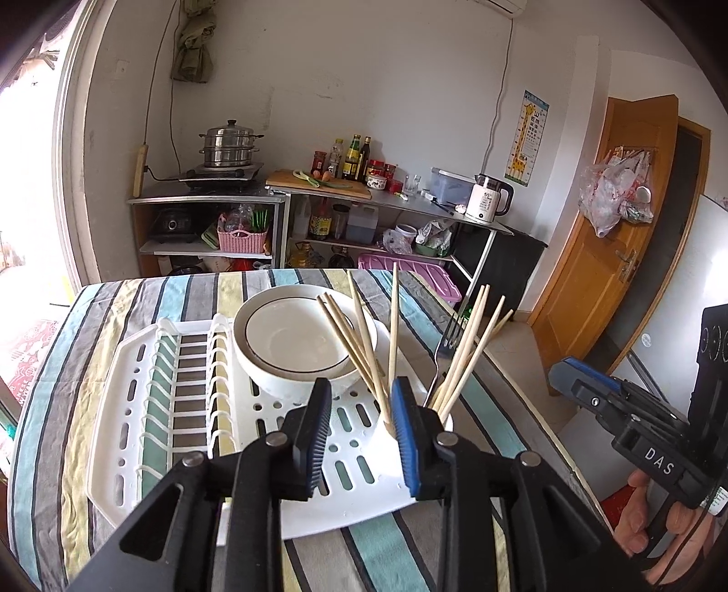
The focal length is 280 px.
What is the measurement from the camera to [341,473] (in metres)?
0.236

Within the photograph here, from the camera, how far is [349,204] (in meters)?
1.437

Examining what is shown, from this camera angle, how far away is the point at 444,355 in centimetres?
25.7

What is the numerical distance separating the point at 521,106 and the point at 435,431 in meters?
2.038

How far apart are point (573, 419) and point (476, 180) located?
126.0cm

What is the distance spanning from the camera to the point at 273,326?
0.999ft

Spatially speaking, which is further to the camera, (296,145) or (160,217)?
(296,145)

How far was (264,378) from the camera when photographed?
9.22 inches

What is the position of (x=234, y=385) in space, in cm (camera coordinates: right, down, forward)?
(-14.4, 8.2, 29.0)

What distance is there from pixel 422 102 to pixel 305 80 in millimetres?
645

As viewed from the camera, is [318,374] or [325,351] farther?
[325,351]

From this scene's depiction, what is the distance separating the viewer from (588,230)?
4.355 feet

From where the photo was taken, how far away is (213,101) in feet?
3.292

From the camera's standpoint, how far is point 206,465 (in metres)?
0.065

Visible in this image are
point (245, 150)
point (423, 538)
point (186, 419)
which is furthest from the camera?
point (245, 150)

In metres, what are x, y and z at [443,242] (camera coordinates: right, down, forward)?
(0.494, -0.417, 1.568)

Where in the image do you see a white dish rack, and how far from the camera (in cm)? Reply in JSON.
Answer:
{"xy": [136, 392], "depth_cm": 23.8}

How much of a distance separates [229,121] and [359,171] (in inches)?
28.67
